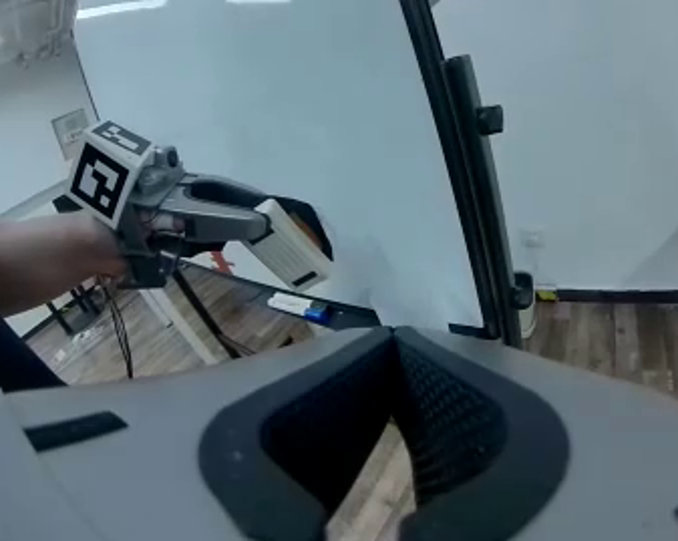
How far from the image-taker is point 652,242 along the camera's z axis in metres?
0.79

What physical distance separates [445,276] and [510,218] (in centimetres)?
94.6

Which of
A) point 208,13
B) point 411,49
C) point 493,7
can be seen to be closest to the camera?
point 411,49

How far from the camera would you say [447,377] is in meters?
0.09

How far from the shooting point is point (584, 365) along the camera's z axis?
96.4 centimetres

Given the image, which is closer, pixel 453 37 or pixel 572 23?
pixel 572 23

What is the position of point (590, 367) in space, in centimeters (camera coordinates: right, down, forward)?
(91.6, 42.8, 94.5)

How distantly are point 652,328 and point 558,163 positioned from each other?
802 mm

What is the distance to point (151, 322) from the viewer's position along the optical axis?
2577 mm

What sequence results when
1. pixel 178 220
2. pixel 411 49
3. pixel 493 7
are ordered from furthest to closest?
pixel 493 7 > pixel 178 220 > pixel 411 49

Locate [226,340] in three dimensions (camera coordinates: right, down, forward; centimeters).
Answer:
(-48.6, 31.4, 134.8)

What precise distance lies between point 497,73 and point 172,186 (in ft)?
3.29

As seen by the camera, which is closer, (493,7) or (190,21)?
(190,21)

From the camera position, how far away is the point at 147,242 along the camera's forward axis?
283 millimetres

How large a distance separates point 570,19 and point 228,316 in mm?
2469

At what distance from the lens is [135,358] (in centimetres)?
225.0

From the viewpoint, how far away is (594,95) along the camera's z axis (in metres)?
0.63

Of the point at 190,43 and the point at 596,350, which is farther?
the point at 596,350

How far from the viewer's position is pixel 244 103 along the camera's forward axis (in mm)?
364

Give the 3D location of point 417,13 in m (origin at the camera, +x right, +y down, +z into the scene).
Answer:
(0.057, -0.200, 0.176)

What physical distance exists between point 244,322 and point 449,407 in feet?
7.00

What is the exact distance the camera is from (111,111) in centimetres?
73.8

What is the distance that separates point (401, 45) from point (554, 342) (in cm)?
131.3
